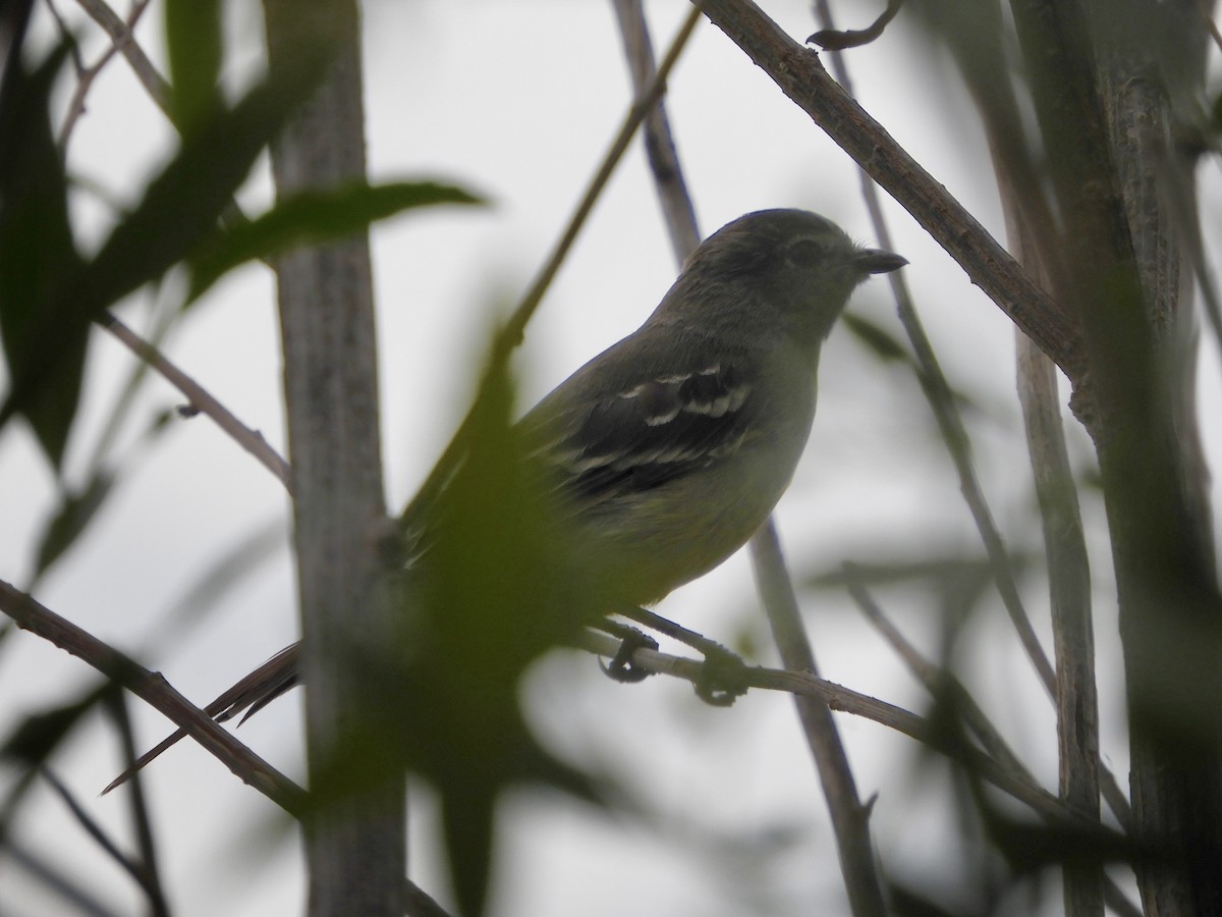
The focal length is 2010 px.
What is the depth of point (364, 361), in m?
0.24
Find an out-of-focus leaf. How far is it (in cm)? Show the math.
Location: (314, 222)
Opposite edges: (191, 262), (481, 198)
Span in the image = sqrt((481 - 191)^2 + (262 - 198)^2) = 297 px
Actual span: about 3.4 cm
Distance from the camera = focal length * actual span / span in the image = 2010 * 3.4 / 297 = 23.0 cm
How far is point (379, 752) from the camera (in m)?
0.21
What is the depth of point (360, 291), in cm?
24.9
